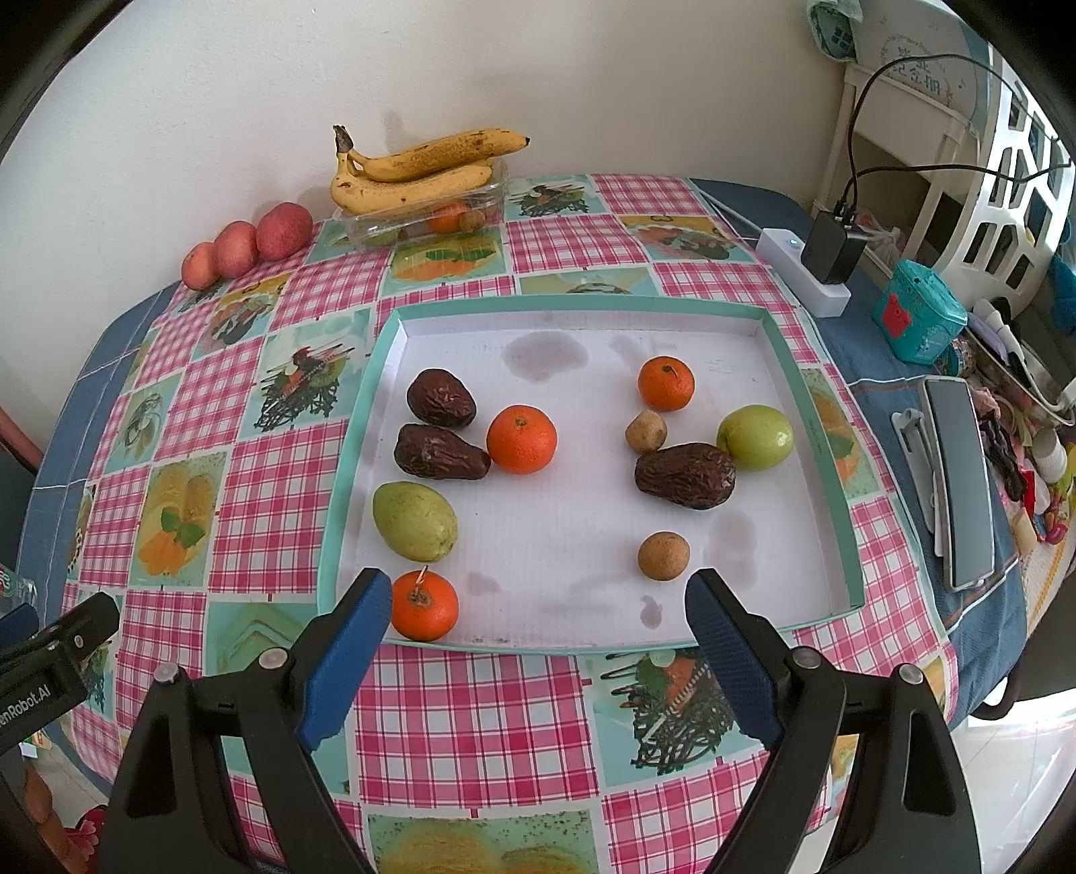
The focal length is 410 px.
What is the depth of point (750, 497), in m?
0.231
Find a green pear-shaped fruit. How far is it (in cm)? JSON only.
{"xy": [412, 517], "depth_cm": 19.8}
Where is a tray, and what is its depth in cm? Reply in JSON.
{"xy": [543, 571], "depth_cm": 21.7}
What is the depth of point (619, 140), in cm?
42.2
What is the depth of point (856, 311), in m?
0.322
